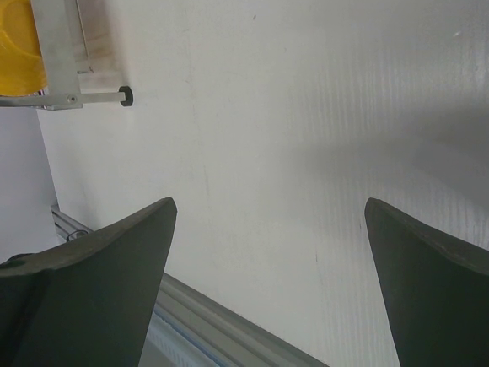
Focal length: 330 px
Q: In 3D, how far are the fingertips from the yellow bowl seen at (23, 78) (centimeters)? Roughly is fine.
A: Estimated at 33 cm.
